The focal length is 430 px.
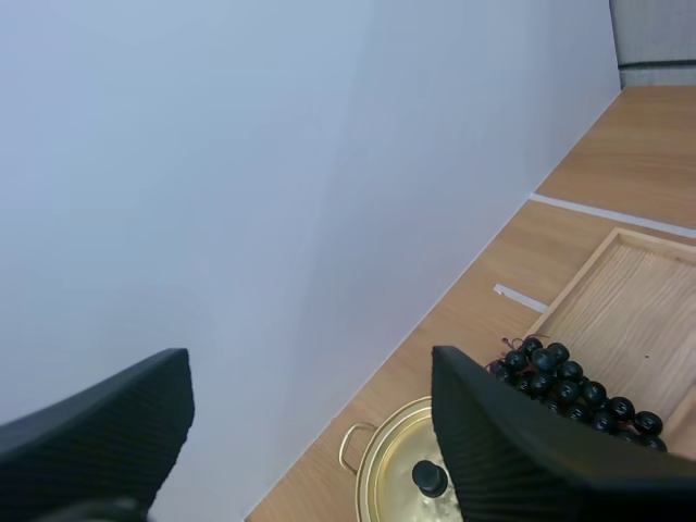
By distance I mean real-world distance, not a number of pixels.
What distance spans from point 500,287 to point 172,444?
45.8 centimetres

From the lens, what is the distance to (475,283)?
1.731 feet

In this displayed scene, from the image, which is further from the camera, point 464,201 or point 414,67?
point 464,201

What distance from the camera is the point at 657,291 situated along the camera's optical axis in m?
0.412

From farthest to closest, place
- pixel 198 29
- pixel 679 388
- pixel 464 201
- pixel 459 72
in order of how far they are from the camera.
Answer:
pixel 464 201
pixel 459 72
pixel 679 388
pixel 198 29

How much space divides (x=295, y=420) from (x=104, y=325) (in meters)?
0.275

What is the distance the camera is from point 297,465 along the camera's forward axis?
495 mm

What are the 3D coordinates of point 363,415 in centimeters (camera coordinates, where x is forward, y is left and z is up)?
(49.3, -0.9, -18.2)

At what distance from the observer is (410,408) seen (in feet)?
1.314

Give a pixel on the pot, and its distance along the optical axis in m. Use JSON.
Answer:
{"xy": [392, 473], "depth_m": 0.368}

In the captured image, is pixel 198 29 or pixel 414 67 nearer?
pixel 198 29

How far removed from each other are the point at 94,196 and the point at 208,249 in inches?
3.81

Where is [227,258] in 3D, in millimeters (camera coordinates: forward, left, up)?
(377, 114, 1)

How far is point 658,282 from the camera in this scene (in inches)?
16.43

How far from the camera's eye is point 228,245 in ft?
1.223

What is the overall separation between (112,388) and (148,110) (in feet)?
0.844

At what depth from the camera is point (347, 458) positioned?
472 mm

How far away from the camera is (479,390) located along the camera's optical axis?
83 millimetres
